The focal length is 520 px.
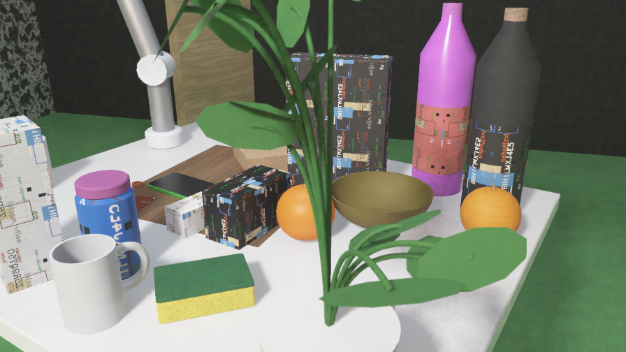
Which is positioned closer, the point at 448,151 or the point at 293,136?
the point at 293,136

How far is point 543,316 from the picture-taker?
1.664 meters

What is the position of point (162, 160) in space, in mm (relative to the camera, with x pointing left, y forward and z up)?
(306, 1047, 31)

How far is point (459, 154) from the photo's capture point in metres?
0.861

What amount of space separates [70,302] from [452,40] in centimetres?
63.6

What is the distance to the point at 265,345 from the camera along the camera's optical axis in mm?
382

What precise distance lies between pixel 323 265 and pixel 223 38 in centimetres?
17.5

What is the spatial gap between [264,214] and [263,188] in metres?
0.040

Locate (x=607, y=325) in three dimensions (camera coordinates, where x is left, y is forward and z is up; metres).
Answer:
(-0.929, 1.624, -0.470)

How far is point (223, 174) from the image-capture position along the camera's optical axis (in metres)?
0.974

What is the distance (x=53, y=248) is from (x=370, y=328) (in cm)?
35.5

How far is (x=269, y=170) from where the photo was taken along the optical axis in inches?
30.93

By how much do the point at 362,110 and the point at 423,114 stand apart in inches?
4.16

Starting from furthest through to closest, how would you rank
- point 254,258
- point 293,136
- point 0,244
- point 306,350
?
point 254,258 → point 0,244 → point 306,350 → point 293,136

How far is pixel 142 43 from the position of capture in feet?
3.418

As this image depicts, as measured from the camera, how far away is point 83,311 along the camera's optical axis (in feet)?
1.766

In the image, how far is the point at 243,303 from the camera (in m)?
0.586

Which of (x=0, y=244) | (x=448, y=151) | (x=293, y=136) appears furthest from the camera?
(x=448, y=151)

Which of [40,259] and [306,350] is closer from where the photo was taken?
[306,350]

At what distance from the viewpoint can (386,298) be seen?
24.4 centimetres

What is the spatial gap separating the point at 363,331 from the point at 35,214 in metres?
0.432

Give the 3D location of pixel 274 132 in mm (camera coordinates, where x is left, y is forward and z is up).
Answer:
(25, 337, 29)

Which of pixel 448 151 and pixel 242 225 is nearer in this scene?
pixel 242 225
